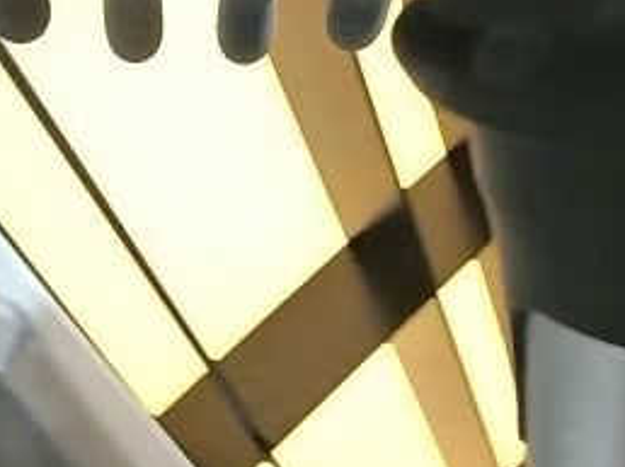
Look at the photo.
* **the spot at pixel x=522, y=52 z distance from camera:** 3 in.
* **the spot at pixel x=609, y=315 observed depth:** 3 in.
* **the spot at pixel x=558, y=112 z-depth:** 3 in.
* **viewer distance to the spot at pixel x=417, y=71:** 3 in.
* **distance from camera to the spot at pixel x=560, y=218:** 3 in.
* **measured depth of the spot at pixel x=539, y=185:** 3 in.
